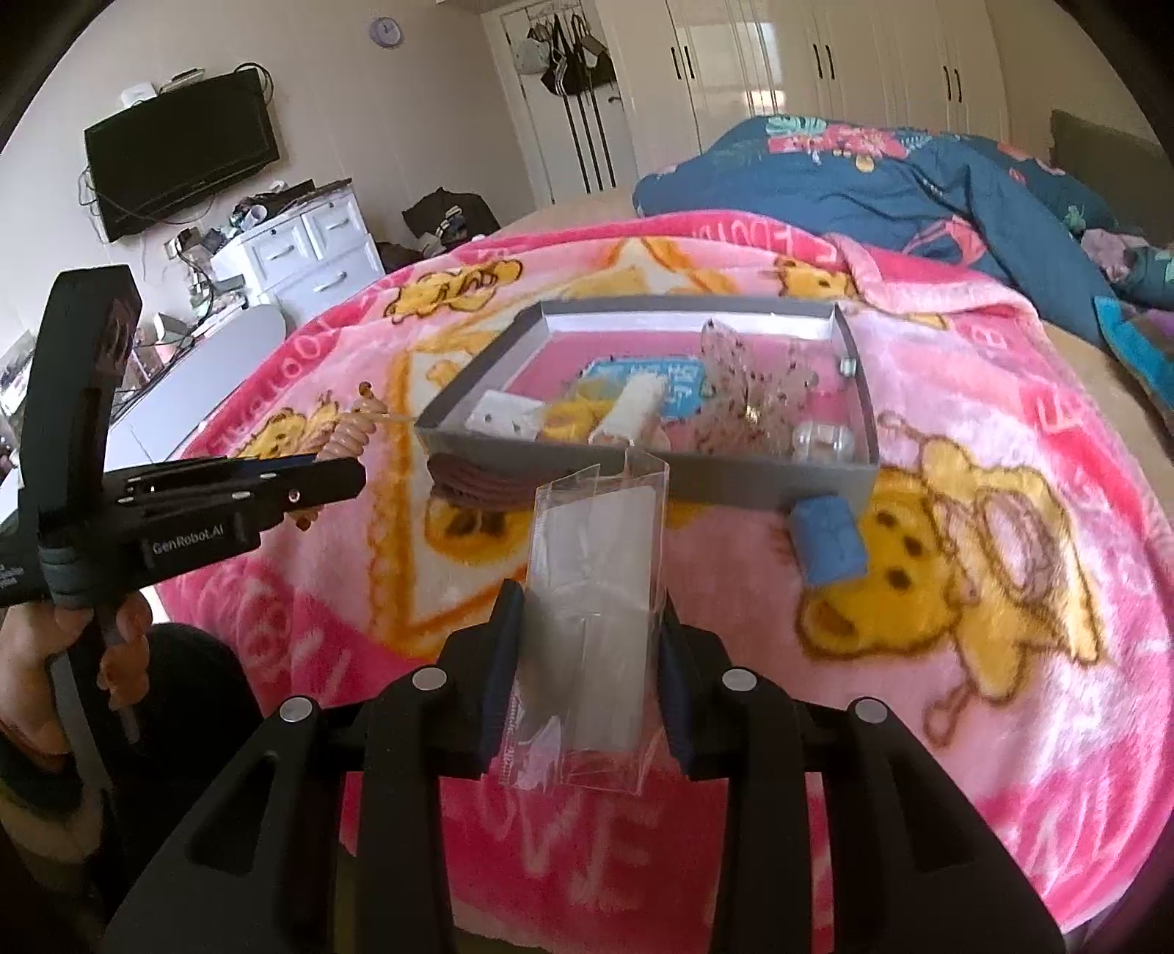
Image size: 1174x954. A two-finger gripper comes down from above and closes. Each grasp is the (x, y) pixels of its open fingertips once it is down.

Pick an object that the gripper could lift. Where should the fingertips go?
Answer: [[777, 558], [868, 541]]

